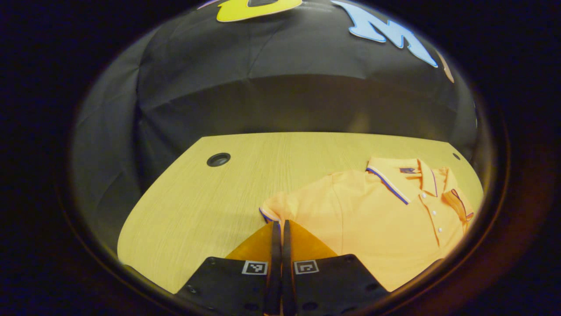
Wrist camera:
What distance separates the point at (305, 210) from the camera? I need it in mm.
166 millimetres
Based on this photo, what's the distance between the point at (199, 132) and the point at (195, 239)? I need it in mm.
424 millimetres
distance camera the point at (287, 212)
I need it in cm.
15.9 centimetres
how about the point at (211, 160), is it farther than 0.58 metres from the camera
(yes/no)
no
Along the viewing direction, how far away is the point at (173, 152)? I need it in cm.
50.0 centimetres
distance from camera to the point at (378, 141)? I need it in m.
0.332 metres
